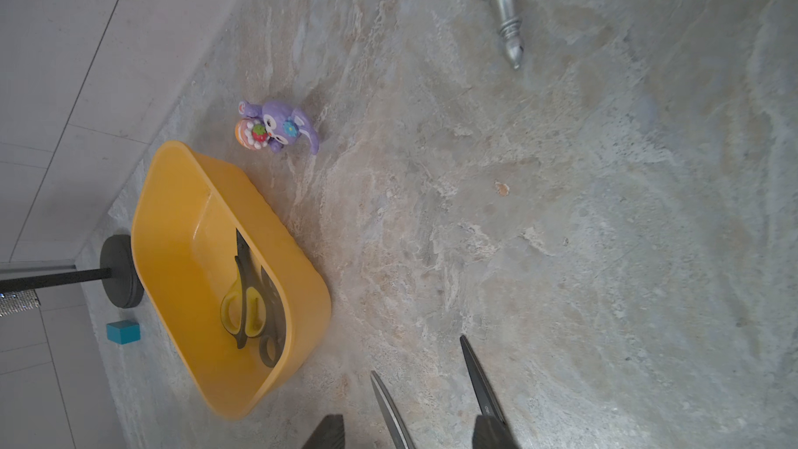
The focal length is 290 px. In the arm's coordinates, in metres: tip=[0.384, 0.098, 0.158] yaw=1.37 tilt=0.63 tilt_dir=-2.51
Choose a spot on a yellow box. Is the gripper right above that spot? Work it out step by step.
Yellow box: pixel (202, 201)
Going straight down, the gripper lands at: (500, 319)
Error right in the picture ≈ -0.348 m
Error up in the picture ≈ 0.099 m
Picture right, in the arm's axes = (cos(yaw), sin(yaw)) = (cos(1.37), sin(1.37)) = (0.199, 0.980)
Picture up, in the arm's axes = (-sin(yaw), cos(yaw)) = (-0.980, 0.199)
Move = error right * picture right + error up * picture up = -0.348 * (0.199, 0.980) + 0.099 * (-0.980, 0.199) = (-0.166, -0.321) m
New position = tip + move = (0.384, 0.098) + (-0.166, -0.321) = (0.218, -0.223) m
Distance to move = sqrt((-0.166)^2 + (-0.321)^2) = 0.361 m
Lined up (within 0.02 m)? 0.361 >= 0.02, so no
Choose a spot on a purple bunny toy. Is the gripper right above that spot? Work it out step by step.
Purple bunny toy: pixel (287, 122)
Going straight down, the gripper lands at: (500, 319)
Error right in the picture ≈ -0.183 m
Error up in the picture ≈ 0.155 m
Picture right, in the arm's axes = (cos(yaw), sin(yaw)) = (cos(1.37), sin(1.37)) = (0.199, 0.980)
Picture up, in the arm's axes = (-sin(yaw), cos(yaw)) = (-0.980, 0.199)
Move = error right * picture right + error up * picture up = -0.183 * (0.199, 0.980) + 0.155 * (-0.980, 0.199) = (-0.188, -0.148) m
New position = tip + move = (0.384, 0.098) + (-0.188, -0.148) = (0.196, -0.050) m
Distance to move = sqrt((-0.188)^2 + (-0.148)^2) = 0.239 m
Lined up (within 0.02 m)? 0.239 >= 0.02, so no
